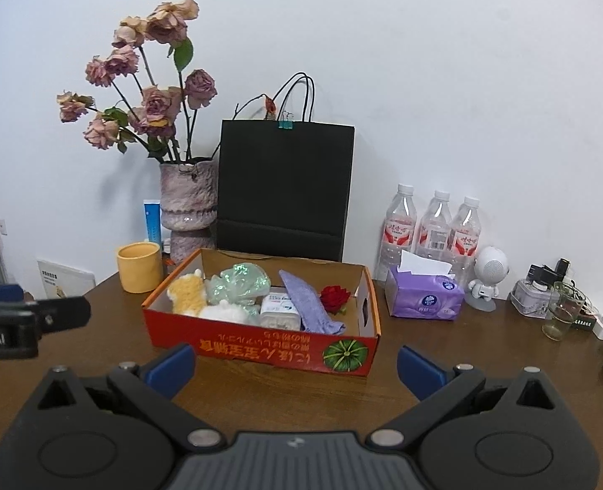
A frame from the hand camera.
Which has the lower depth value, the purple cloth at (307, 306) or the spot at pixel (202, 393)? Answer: spot at pixel (202, 393)
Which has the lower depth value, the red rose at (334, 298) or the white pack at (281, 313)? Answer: white pack
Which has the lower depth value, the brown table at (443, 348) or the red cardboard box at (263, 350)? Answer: red cardboard box
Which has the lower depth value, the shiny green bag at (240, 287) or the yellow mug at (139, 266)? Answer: shiny green bag
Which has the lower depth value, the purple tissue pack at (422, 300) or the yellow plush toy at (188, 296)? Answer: yellow plush toy
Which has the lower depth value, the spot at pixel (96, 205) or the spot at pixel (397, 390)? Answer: spot at pixel (397, 390)
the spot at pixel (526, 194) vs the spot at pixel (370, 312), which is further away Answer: spot at pixel (526, 194)
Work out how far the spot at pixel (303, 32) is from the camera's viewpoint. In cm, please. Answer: 56.1
